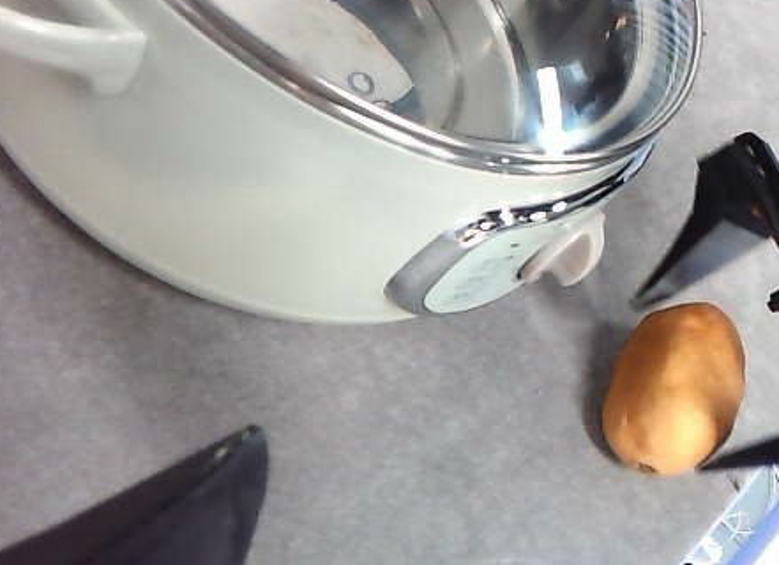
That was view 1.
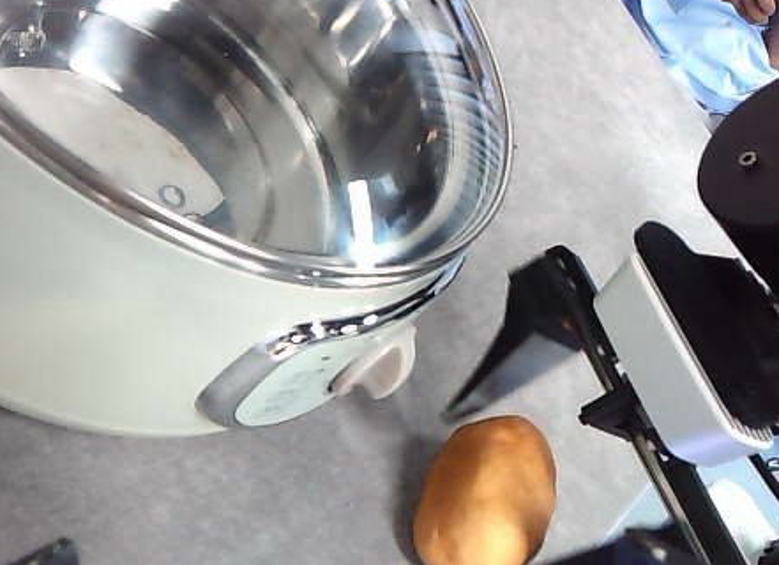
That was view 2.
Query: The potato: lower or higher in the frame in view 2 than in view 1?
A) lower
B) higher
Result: A
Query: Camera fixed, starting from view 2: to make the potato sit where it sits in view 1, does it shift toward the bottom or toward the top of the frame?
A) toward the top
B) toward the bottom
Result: A
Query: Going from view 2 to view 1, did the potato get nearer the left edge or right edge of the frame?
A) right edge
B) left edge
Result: A
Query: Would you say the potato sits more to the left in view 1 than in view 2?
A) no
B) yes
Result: A
